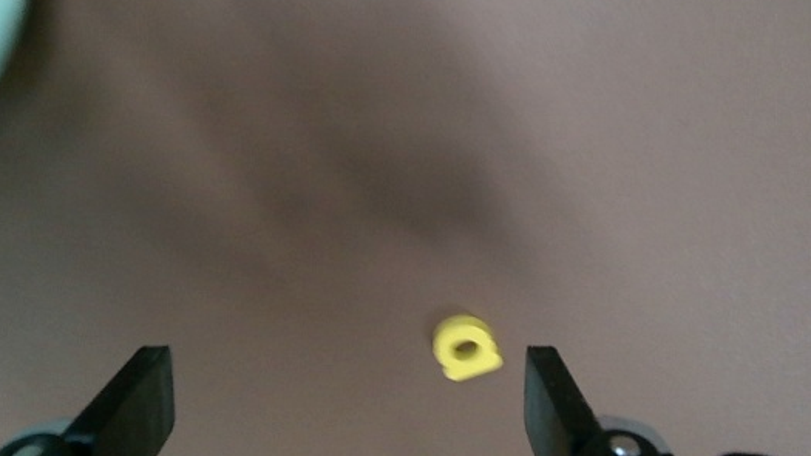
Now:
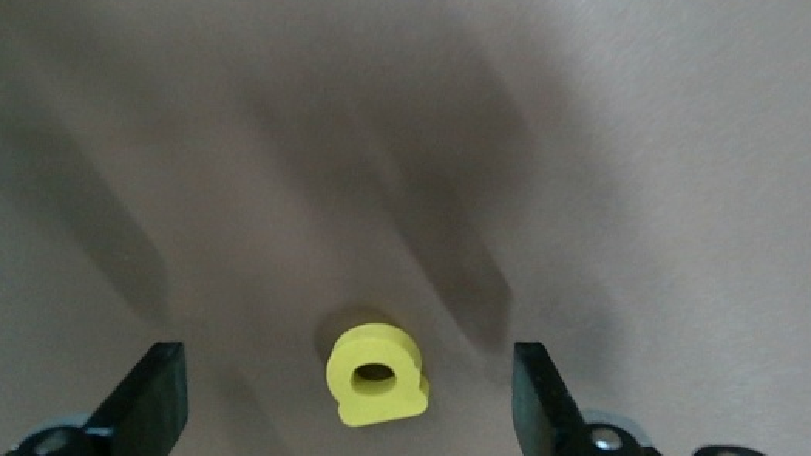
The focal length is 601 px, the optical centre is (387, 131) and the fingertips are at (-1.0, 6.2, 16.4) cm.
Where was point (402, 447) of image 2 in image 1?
[488, 390]
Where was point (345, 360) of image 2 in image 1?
[444, 340]
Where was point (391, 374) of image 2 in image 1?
[476, 346]
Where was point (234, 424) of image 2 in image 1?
[374, 386]
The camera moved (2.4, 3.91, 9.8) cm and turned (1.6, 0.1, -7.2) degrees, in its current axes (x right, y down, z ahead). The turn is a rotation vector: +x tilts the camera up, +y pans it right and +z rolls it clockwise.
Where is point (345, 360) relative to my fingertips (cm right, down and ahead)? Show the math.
Match in image 1: (444, 340)
Lens distortion: small
With the camera's turn undone = (444, 340) rotated by (-1.6, -0.1, 7.2) degrees = (416, 364)
Shift in x = 416 - 345 = 71 px
Pixels from centre = 416 - 387 = 29 px
Depth = (focal length * move right - pixels from centre * move ahead) / shift = (601 * 2.4 - 29 * 9.8) / 71 = (1442.4 - 284.2) / 71 = 1158.2 / 71 = 16.3 cm
Right of the camera = (x - centre x) * depth / focal length = (345 - 387) * 16.3 / 601 = -1.1 cm
Down from the camera = (y - centre y) * depth / focal length = (360 - 131) * 16.3 / 601 = 6.2 cm
From the fingertips = (right, down, depth) - fingertips = (-1.1, 6.2, 16.3) - (-1.0, 6.2, 16.4) = (-0.1, 0.0, -0.1) cm
Between the fingers? yes
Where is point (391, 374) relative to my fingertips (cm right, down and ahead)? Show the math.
Match in image 1: (476, 346)
Lens distortion: small
With the camera's turn undone = (476, 346) rotated by (-1.6, -0.1, 7.2) degrees = (447, 375)
Shift in x = 447 - 391 = 56 px
Pixels from centre = 447 - 387 = 60 px
Depth = (focal length * move right - pixels from centre * move ahead) / shift = (601 * 2.4 - 60 * 9.8) / 56 = (1442.4 - 588) / 56 = 854.4 / 56 = 15.3 cm
Right of the camera = (x - centre x) * depth / focal length = (391 - 387) * 15.3 / 601 = 0.1 cm
Down from the camera = (y - centre y) * depth / focal length = (374 - 131) * 15.3 / 601 = 6.2 cm
From the fingertips = (right, down, depth) - fingertips = (0.1, 6.2, 15.3) - (-1.0, 6.2, 16.4) = (1.1, 0.0, -1.1) cm
Between the fingers? yes
